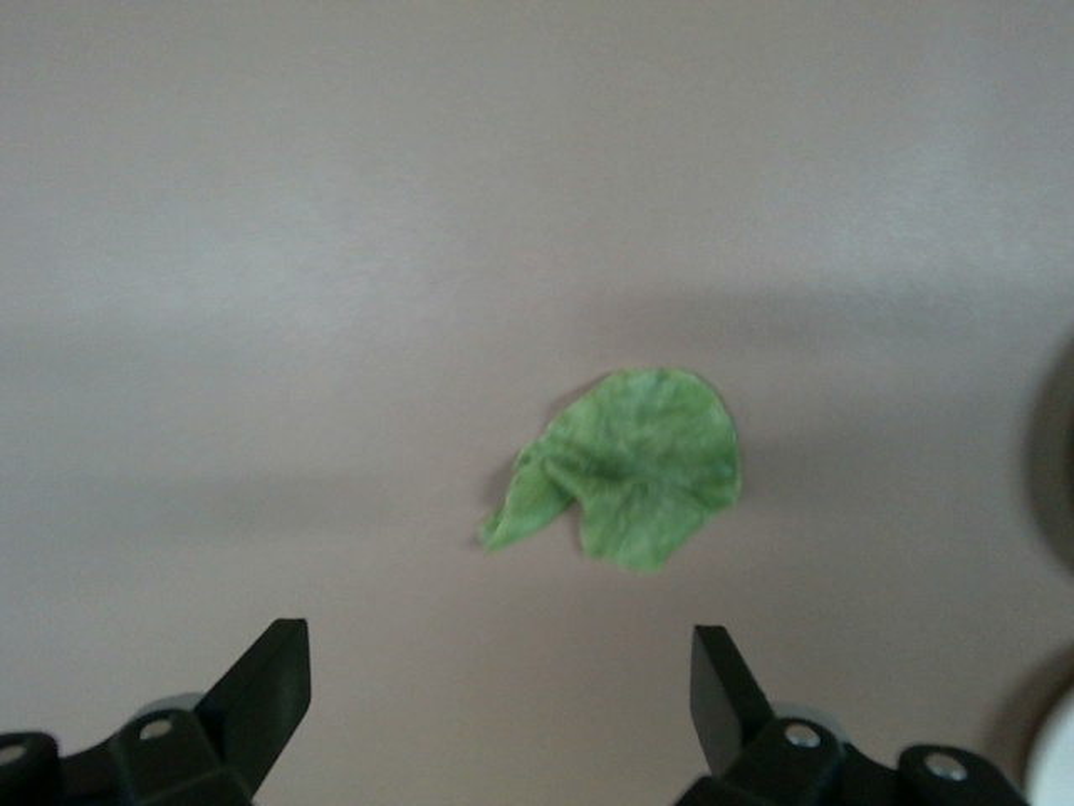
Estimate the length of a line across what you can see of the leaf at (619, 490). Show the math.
Actual size ~ 10.1 cm
Edge pixels: (555, 418), (673, 551)
Size in the image = sqrt((673 - 555)**2 + (551 - 418)**2) = 178 px
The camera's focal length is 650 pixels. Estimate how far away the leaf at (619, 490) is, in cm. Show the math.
Distance from the camera = focal length * actual size / size in the image = 650 * 10.1 / 178 = 36.9 cm
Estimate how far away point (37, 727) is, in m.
0.38
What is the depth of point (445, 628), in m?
0.38
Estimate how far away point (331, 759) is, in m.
0.39
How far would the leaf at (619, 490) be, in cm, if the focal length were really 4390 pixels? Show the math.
Distance from the camera = focal length * actual size / size in the image = 4390 * 10.1 / 178 = 249.1 cm
